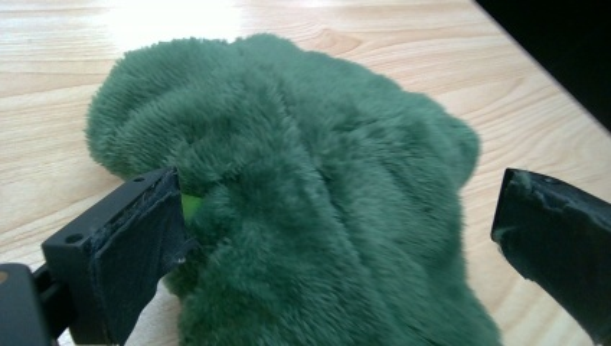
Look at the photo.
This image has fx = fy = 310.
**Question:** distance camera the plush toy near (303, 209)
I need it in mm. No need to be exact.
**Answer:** 83 millimeters

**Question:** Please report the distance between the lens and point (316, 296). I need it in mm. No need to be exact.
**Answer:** 76 millimeters

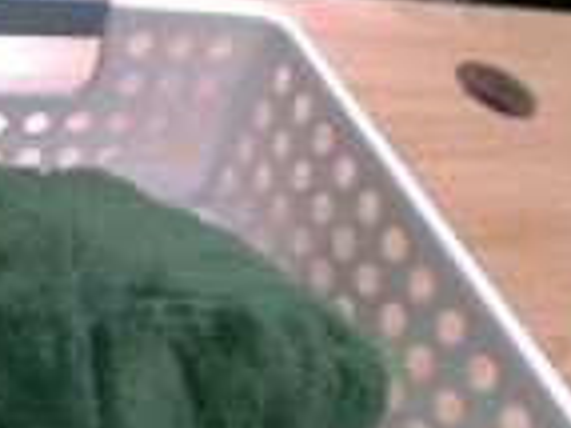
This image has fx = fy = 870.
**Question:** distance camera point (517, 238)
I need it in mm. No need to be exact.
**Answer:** 409 millimeters

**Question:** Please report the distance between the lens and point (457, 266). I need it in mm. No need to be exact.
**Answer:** 240 millimeters

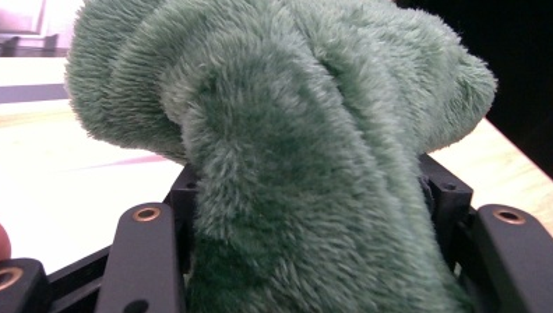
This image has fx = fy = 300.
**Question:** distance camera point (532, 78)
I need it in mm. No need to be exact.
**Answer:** 920 millimeters

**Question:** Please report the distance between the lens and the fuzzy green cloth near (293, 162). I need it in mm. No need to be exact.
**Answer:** 65 millimeters

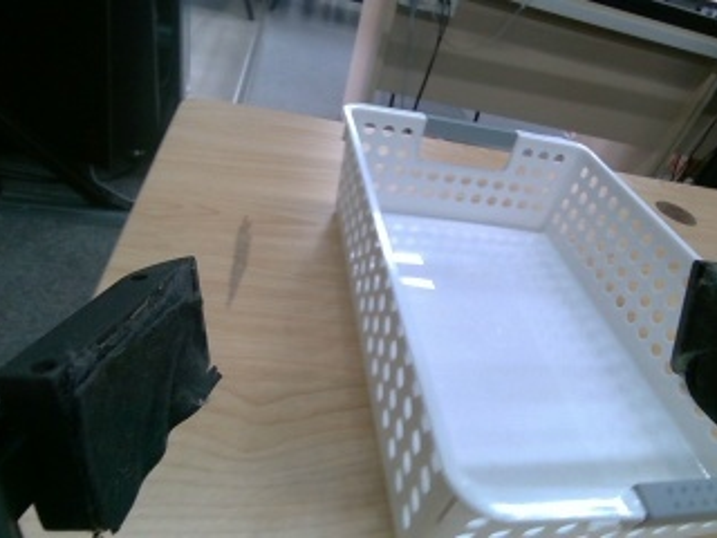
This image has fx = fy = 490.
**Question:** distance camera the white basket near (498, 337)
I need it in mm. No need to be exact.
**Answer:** 317 millimeters

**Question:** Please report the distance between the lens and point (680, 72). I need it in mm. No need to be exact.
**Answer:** 1590 millimeters

